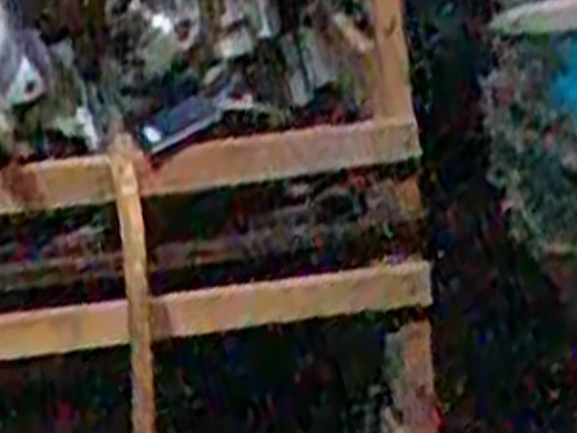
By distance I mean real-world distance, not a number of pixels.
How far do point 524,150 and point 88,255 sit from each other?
14.75 inches

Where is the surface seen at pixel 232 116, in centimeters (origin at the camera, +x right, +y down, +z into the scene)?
(-3.9, -6.9, 98.8)

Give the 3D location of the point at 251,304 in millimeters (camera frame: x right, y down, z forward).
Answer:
(-26, 61, 995)

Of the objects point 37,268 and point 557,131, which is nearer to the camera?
point 557,131

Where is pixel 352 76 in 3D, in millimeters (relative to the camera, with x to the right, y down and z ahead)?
(44, -99, 1024)

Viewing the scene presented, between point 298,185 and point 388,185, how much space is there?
6.3 centimetres

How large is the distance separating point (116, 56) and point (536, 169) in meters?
0.325

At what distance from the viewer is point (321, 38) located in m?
1.047

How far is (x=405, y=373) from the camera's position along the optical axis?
1067 mm

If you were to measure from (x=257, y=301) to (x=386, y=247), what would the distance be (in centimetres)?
9.7

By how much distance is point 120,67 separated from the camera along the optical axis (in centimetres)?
96.4

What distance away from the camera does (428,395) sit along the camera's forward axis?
106.7cm

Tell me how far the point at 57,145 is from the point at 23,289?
0.119 metres

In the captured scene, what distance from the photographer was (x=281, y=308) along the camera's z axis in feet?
3.306

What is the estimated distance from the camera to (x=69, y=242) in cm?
100.7

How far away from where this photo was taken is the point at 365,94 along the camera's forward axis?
39.27 inches

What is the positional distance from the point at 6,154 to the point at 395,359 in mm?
342

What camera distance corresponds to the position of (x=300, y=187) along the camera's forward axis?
3.182ft

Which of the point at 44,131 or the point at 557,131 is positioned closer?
the point at 557,131

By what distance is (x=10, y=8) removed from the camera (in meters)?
0.936
